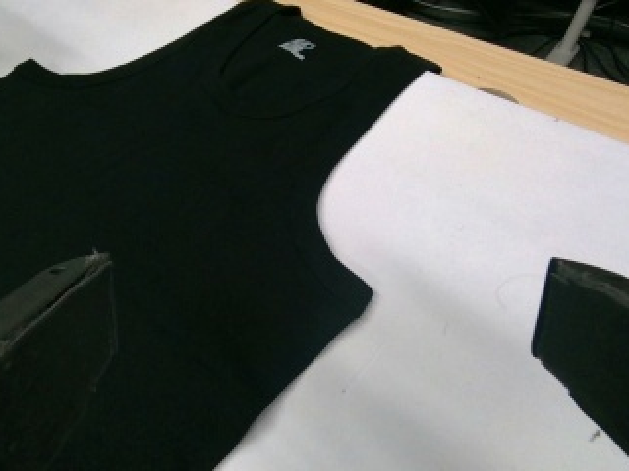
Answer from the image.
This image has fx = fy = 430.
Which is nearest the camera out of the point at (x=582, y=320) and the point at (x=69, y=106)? the point at (x=582, y=320)
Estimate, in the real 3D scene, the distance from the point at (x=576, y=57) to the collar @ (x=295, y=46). 143.2 cm
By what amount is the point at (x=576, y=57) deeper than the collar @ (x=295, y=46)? 107.0 cm
